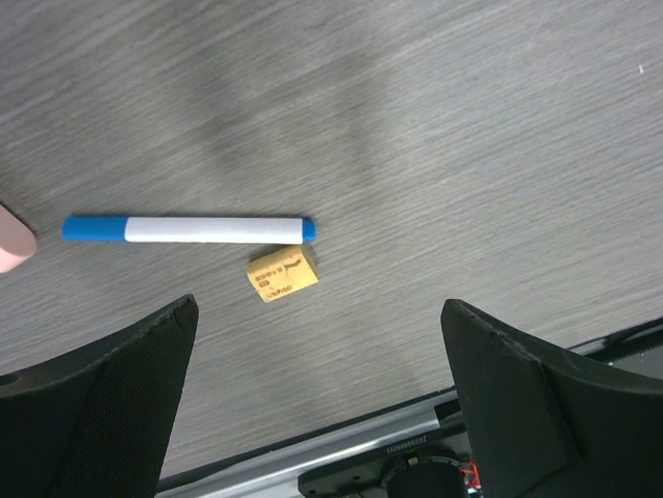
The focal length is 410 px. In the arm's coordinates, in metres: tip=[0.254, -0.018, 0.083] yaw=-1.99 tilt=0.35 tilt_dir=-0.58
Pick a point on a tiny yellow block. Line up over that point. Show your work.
Tiny yellow block: at (286, 270)
Going straight down, the gripper lands at: (316, 215)
Error right in the image: about -0.017 m
Error up in the image: about -0.024 m
Image right, in the arm's axes = (cos(yaw), sin(yaw)) = (cos(-1.99), sin(-1.99)) = (-0.407, -0.913)
Image up, in the arm's axes = (-sin(yaw), cos(yaw)) = (0.913, -0.407)
Move = error right * image right + error up * image up = -0.017 * (-0.407, -0.913) + (-0.024) * (0.913, -0.407) = (-0.015, 0.025) m
Target = tip + move = (0.254, -0.018) + (-0.015, 0.025) = (0.239, 0.007) m
Length of the move = sqrt((-0.015)^2 + 0.025^2) = 0.029 m
Lined up to begin with (within 0.02 m)? 0.029 >= 0.02, so no
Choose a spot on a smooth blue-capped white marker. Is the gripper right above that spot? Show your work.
Smooth blue-capped white marker: at (79, 228)
Going straight down, the gripper lands at: (316, 215)
Error right in the image: about -0.115 m
Error up in the image: about 0.002 m
Image right, in the arm's axes = (cos(yaw), sin(yaw)) = (cos(-1.99), sin(-1.99)) = (-0.407, -0.913)
Image up, in the arm's axes = (-sin(yaw), cos(yaw)) = (0.913, -0.407)
Move = error right * image right + error up * image up = -0.115 * (-0.407, -0.913) + 0.002 * (0.913, -0.407) = (0.049, 0.104) m
Target = tip + move = (0.254, -0.018) + (0.049, 0.104) = (0.303, 0.086) m
Length of the move = sqrt(0.049^2 + 0.104^2) = 0.115 m
Lined up (within 0.02 m)? 0.115 >= 0.02, so no
